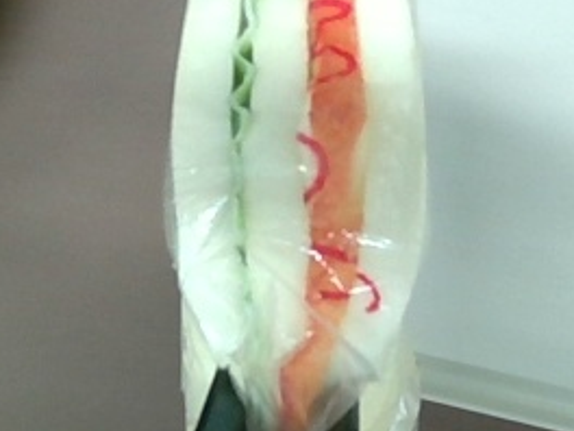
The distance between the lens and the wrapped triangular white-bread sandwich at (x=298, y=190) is 15cm.
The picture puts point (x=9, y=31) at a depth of 41cm.
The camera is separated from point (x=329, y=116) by 16cm.
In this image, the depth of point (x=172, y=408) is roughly 46cm.
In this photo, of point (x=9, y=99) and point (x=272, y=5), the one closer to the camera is point (x=272, y=5).
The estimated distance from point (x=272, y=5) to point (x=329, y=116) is 3cm.
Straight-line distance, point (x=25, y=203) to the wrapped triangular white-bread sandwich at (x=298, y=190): 31cm.
